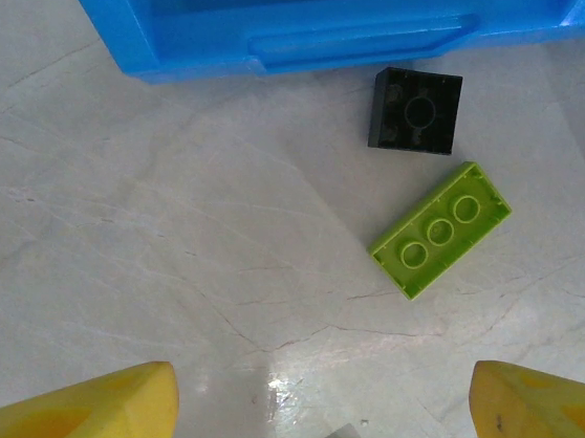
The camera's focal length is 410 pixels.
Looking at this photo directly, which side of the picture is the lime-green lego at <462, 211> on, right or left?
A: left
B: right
B
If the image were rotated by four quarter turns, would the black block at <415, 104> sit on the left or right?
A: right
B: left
A
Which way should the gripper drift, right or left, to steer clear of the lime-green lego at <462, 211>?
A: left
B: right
A
